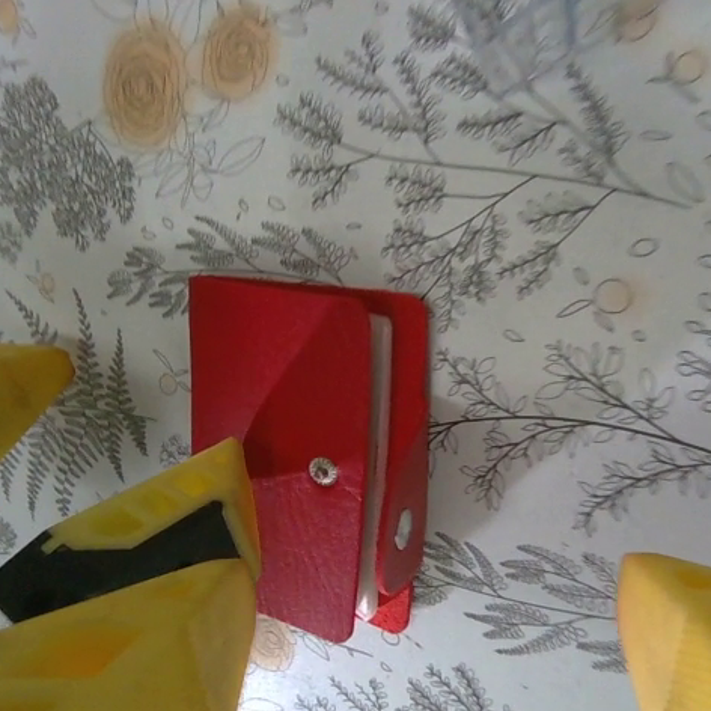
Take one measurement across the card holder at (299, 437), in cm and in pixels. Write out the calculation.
Physical span ~ 10.8 cm
Edge pixels: (309, 285), (309, 633)
Span in pixels = 633 - 285 = 348 px
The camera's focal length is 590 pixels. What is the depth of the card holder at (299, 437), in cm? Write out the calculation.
Distance from the camera = focal length * physical span / span in pixels = 590 * 10.8 / 348 = 18.3 cm
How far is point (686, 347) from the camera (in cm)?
14.3
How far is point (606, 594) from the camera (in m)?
0.16
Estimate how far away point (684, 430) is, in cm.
14.6
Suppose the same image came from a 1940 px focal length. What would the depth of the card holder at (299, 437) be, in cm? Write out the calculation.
Distance from the camera = focal length * physical span / span in pixels = 1940 * 10.8 / 348 = 60.2 cm
